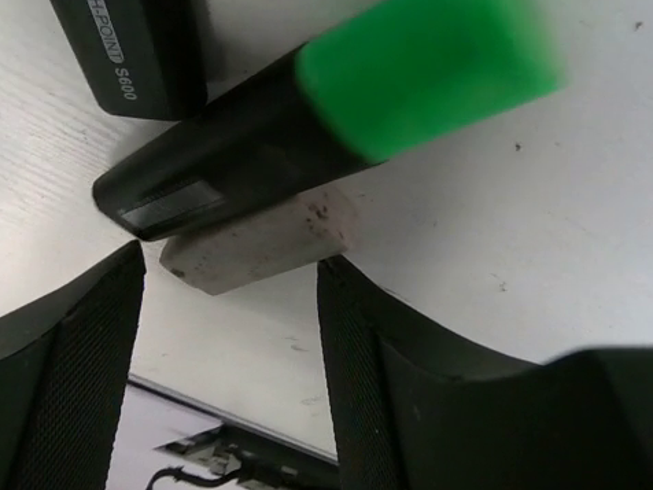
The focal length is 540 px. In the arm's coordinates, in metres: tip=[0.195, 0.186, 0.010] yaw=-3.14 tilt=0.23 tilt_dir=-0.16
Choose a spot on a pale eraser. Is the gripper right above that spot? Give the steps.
Pale eraser: pixel (273, 232)
Going straight down, the gripper lands at: (230, 253)
Offset right in the image ≈ 0.013 m
Offset up in the image ≈ 0.021 m
Image right, in the arm's axes = (cos(yaw), sin(yaw)) = (cos(-3.14), sin(-3.14)) = (-1.000, -0.002)
Image up, in the arm's axes = (-sin(yaw), cos(yaw)) = (0.002, -1.000)
Move = offset right × image right + offset up × image up = 0.013 × (-1.000, -0.002) + 0.021 × (0.002, -1.000) = (-0.013, -0.021) m
Target = tip + move = (0.195, 0.186) + (-0.013, -0.021) = (0.182, 0.165) m
Distance to move = √((-0.013)² + (-0.021)²) = 0.025 m
Lined up (within 0.02 m)? 0.025 ≥ 0.02, so no
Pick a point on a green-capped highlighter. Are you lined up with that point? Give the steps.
Green-capped highlighter: pixel (335, 131)
Going straight down, the gripper lands at: (230, 253)
Offset right in the image ≈ 0.023 m
Offset up in the image ≈ 0.061 m
Image right, in the arm's axes = (cos(yaw), sin(yaw)) = (cos(-3.14), sin(-3.14)) = (-1.000, -0.002)
Image up, in the arm's axes = (-sin(yaw), cos(yaw)) = (0.002, -1.000)
Move = offset right × image right + offset up × image up = 0.023 × (-1.000, -0.002) + 0.061 × (0.002, -1.000) = (-0.023, -0.061) m
Target = tip + move = (0.195, 0.186) + (-0.023, -0.061) = (0.172, 0.125) m
Distance to move = √((-0.023)² + (-0.061)²) = 0.065 m
Lined up (within 0.02 m)? 0.065 ≥ 0.02, so no
